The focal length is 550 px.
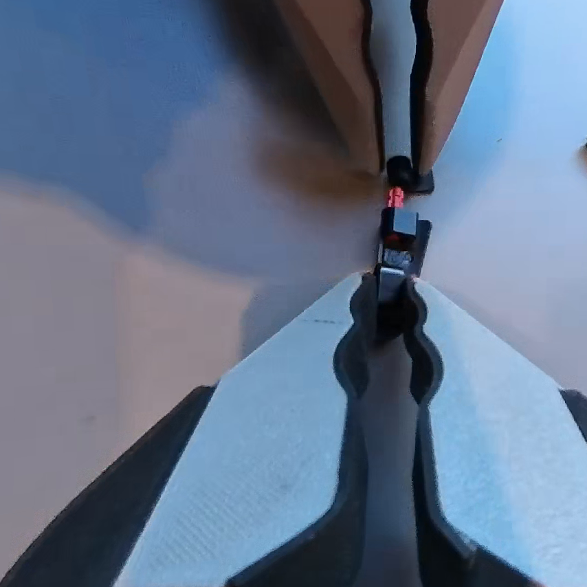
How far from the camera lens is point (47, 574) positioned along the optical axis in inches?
2.73

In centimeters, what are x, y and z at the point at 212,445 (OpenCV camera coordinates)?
(-1.1, 2.3, 8.6)

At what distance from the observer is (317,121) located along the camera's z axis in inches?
6.96

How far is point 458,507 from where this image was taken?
0.07 meters

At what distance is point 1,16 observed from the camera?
19.8 centimetres

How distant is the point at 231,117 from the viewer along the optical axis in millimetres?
179

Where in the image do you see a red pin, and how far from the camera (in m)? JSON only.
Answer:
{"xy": [396, 196], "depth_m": 0.158}

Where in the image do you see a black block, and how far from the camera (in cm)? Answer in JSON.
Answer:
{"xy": [402, 240], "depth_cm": 15.3}

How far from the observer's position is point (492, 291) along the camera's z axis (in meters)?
0.15

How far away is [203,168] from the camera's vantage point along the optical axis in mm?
175

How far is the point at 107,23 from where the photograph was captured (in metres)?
0.19
